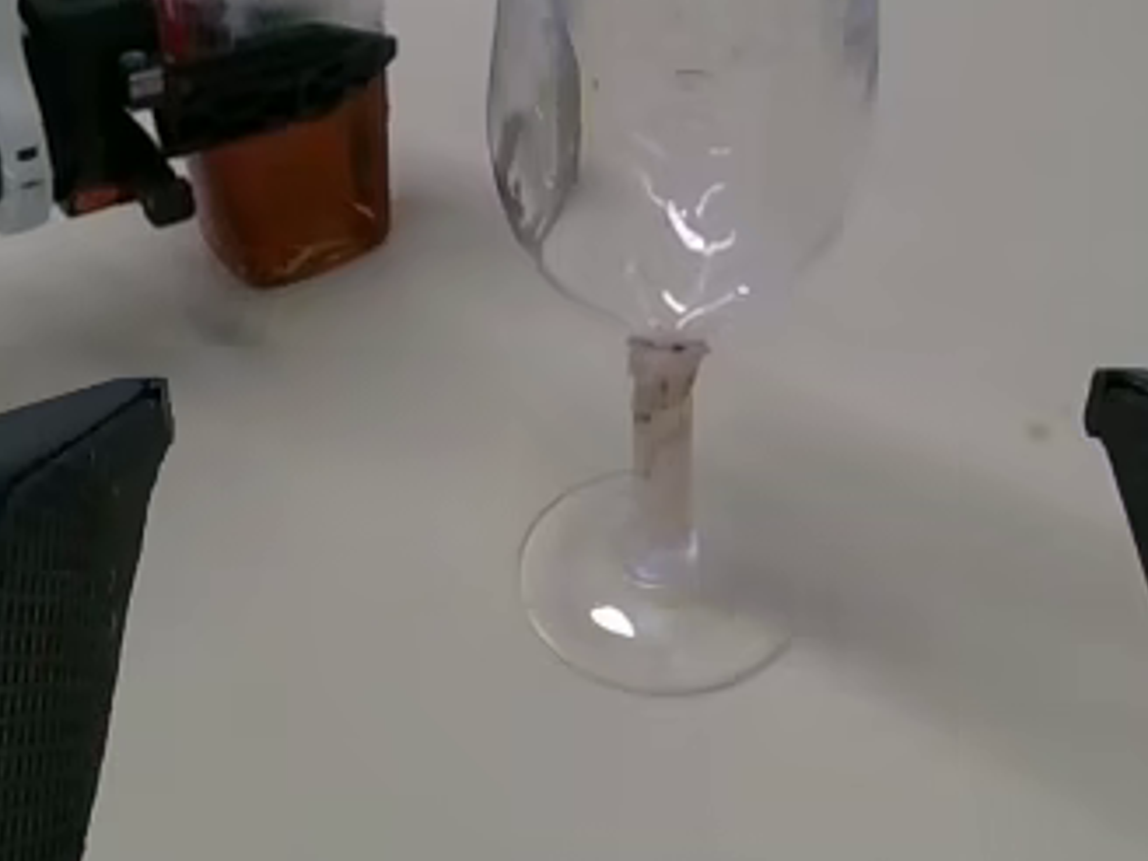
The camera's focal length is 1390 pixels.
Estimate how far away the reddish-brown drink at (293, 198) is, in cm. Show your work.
Real size: about 5.8 cm
Edges: (208, 236), (385, 159)
Size in the image = sqrt((385 - 208)^2 + (236 - 159)^2) = 193 px
Depth = focal length * real size / size in the image = 1390 * 5.8 / 193 = 41.8 cm
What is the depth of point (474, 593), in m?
0.339
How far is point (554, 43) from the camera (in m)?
0.220
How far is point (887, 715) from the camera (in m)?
0.304
